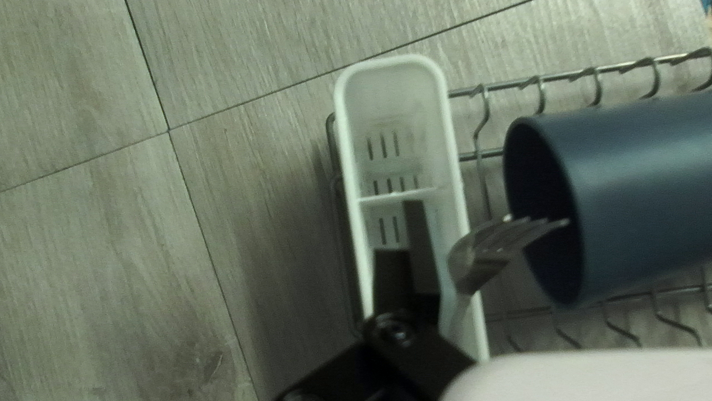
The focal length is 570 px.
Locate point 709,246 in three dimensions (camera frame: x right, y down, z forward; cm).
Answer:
(15.0, 1.9, 24.0)

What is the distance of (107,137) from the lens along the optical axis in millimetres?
359

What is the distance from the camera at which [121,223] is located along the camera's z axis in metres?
0.355

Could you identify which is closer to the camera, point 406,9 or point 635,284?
point 635,284

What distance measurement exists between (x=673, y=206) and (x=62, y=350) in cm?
34.8

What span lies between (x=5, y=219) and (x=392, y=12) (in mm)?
273

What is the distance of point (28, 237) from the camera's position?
1.183 ft

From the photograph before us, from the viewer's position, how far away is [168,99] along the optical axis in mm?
356

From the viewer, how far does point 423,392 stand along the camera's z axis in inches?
3.60

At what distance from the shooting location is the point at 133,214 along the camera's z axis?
1.163 ft

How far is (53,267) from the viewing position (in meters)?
0.358

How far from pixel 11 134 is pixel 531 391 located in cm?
38.3

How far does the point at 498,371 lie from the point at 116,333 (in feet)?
1.070

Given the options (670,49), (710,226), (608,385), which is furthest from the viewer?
(670,49)

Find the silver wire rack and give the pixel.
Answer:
[538, 84]

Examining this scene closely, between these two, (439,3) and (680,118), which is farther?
(439,3)

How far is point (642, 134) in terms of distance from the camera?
0.246 m

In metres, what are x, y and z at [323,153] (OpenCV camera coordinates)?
(-0.019, -0.028, 0.345)
